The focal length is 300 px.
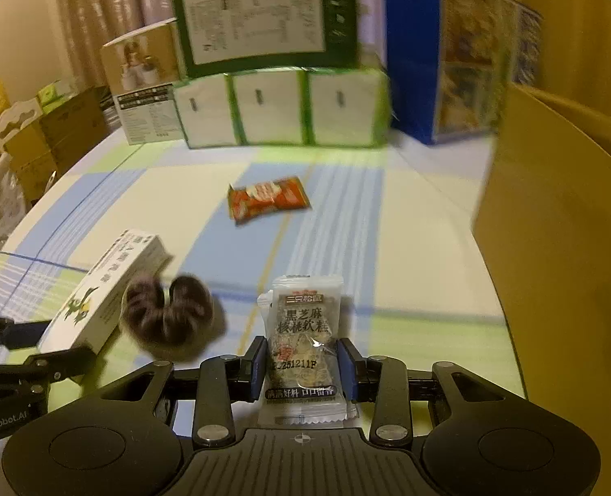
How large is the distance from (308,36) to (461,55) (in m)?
0.175

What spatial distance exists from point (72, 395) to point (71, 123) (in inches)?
45.58

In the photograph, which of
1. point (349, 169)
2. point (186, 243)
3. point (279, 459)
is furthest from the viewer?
point (349, 169)

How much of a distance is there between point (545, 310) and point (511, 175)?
85 millimetres

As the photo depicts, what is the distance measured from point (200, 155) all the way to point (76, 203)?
0.182m

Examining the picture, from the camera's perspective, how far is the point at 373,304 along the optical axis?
0.619 ft

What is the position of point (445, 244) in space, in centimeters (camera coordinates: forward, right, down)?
(22.1, 10.9, -0.4)

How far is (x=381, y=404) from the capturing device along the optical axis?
6.7 centimetres

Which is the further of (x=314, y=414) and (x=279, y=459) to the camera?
(x=314, y=414)

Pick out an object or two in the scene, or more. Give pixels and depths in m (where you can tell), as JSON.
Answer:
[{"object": "open cardboard box", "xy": [554, 250], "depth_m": 0.115}, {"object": "clear snack packet", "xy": [304, 339]}, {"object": "red snack packet", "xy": [268, 197], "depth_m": 0.252}, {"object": "dark purple scrunchie", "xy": [168, 311], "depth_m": 0.161}]

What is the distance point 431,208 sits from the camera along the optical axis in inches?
9.97

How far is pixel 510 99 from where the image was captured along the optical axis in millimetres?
142

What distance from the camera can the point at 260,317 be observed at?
0.615 feet

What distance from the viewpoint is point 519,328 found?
0.483 ft

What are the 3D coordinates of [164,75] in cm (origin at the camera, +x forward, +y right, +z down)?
(33.2, -18.7, -23.7)

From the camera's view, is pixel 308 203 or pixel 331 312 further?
pixel 308 203

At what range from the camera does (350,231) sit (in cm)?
23.8

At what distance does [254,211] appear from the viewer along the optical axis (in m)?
0.252
